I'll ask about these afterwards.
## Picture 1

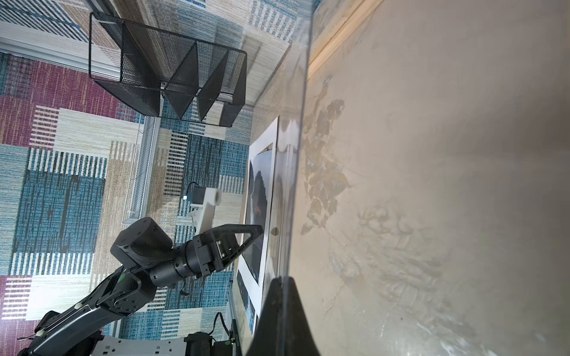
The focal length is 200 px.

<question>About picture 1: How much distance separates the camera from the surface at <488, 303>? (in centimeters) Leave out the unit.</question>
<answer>9.5</answer>
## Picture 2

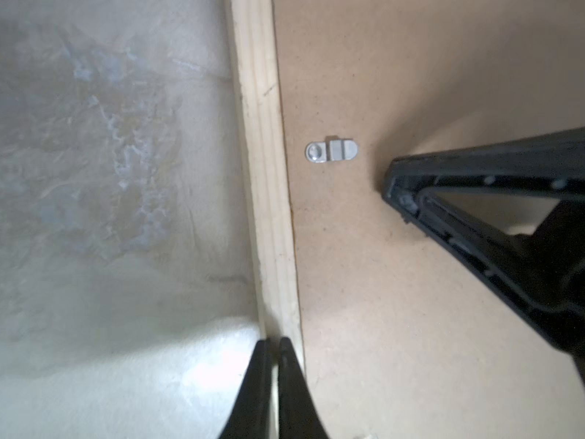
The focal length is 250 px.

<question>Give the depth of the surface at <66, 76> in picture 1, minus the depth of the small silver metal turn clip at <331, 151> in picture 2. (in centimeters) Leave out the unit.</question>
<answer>58.2</answer>
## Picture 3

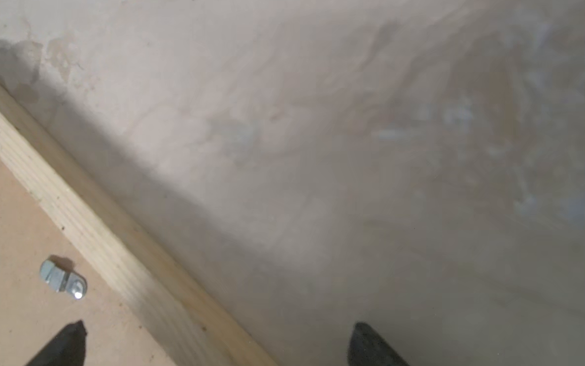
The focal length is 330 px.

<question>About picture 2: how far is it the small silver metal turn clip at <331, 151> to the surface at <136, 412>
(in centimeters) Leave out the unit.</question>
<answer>13.7</answer>
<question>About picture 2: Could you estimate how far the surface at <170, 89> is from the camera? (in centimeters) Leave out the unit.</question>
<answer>9.4</answer>
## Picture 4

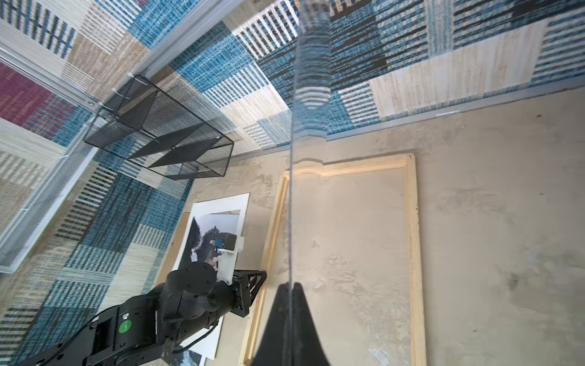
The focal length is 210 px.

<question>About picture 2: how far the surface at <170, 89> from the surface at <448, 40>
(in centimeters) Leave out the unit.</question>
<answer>13.2</answer>
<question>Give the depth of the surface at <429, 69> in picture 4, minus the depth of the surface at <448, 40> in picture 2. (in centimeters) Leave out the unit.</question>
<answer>26.6</answer>
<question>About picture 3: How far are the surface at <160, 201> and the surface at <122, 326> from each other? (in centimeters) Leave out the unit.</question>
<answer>4.8</answer>
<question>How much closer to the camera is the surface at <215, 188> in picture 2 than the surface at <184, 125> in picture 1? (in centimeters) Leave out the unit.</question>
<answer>71.9</answer>
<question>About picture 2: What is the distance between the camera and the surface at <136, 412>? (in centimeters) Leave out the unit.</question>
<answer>10.3</answer>
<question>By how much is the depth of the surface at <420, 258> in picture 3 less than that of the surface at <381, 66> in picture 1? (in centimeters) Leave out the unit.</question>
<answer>6.4</answer>
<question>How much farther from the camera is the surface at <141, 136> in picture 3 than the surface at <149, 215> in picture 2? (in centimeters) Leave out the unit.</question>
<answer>3.5</answer>
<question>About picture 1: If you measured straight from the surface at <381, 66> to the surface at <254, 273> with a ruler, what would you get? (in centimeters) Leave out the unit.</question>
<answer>46.2</answer>
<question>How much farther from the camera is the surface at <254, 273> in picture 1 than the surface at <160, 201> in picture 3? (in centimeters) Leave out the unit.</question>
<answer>35.4</answer>
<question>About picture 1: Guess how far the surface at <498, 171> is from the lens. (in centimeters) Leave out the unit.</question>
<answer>9.7</answer>
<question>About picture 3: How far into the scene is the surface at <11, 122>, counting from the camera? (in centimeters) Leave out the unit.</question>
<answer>12.3</answer>
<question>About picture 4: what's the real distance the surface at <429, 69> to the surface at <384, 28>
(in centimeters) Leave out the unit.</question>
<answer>11.9</answer>
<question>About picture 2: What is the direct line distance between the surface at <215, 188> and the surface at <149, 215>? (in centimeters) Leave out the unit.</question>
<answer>2.9</answer>
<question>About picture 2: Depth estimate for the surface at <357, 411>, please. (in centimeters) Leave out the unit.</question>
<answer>13.5</answer>
